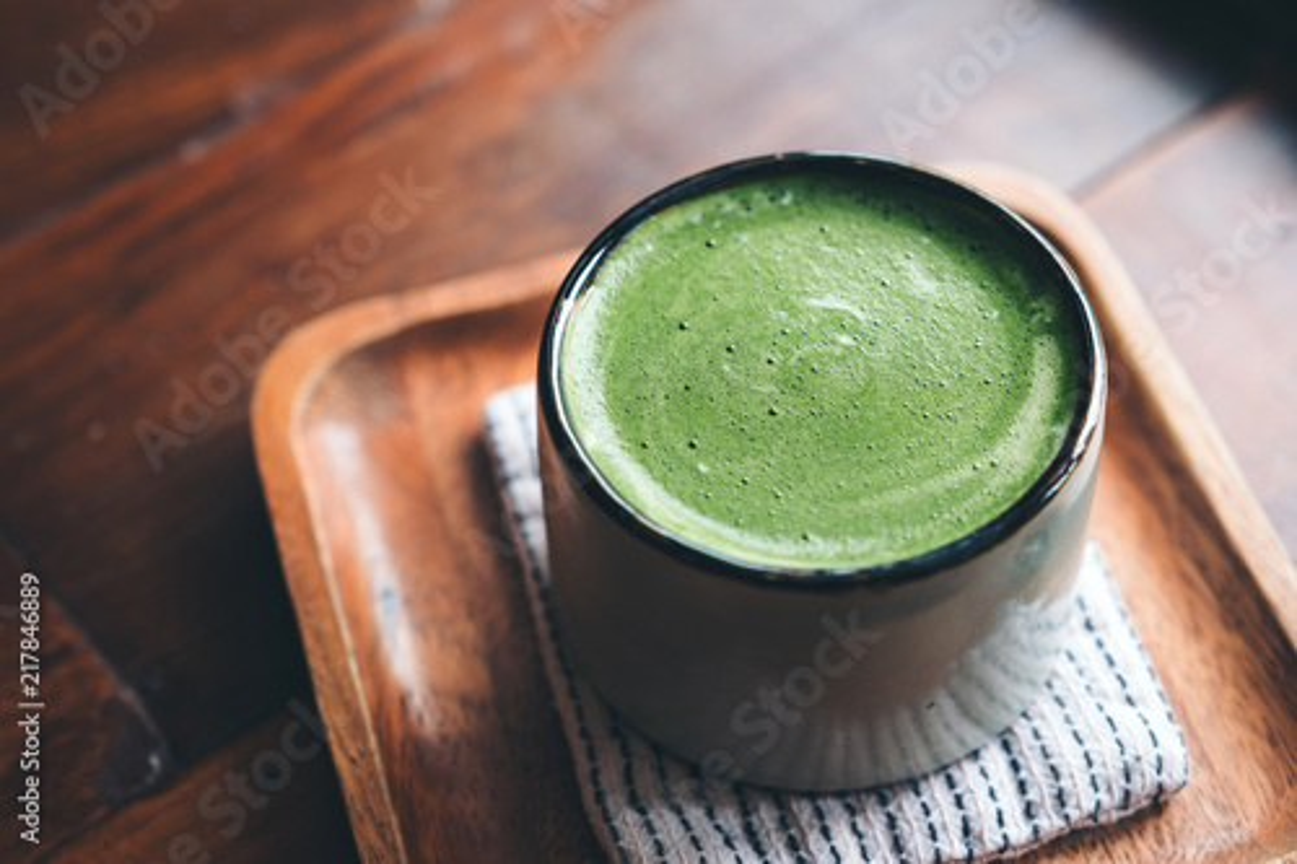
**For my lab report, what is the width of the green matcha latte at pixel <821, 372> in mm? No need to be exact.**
88 mm

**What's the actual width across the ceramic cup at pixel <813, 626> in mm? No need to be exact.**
84 mm

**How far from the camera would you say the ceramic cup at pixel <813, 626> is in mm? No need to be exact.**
322 mm

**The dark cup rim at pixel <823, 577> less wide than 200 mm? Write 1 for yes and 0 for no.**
1

